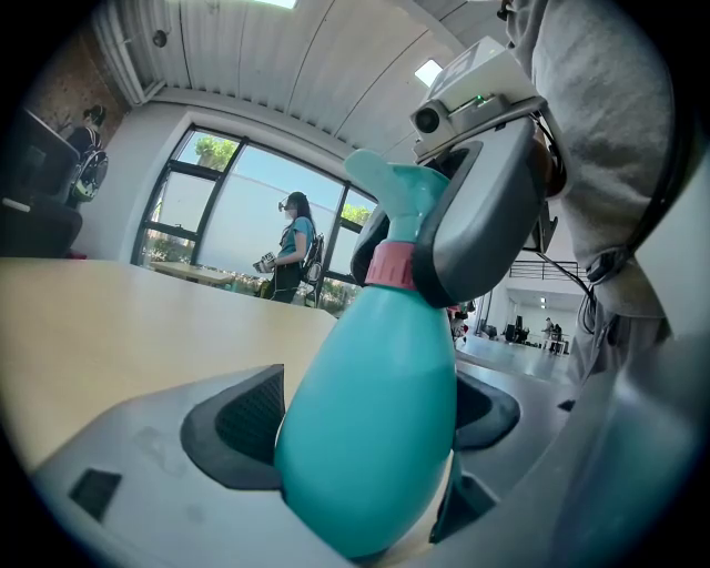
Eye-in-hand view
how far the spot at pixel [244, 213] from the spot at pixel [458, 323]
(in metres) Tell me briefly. Best guess: 4.41 m.
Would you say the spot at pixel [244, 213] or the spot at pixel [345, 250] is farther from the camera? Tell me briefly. The spot at pixel [345, 250] sits farther back.
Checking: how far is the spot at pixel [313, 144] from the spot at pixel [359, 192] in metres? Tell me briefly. My estimate is 1.06 m.
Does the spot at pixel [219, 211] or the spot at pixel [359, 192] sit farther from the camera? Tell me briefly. That's the spot at pixel [359, 192].
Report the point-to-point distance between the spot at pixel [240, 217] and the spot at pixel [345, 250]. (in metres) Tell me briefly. approx 1.58 m
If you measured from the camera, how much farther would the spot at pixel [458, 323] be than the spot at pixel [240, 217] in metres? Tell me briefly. About 1.53 m.
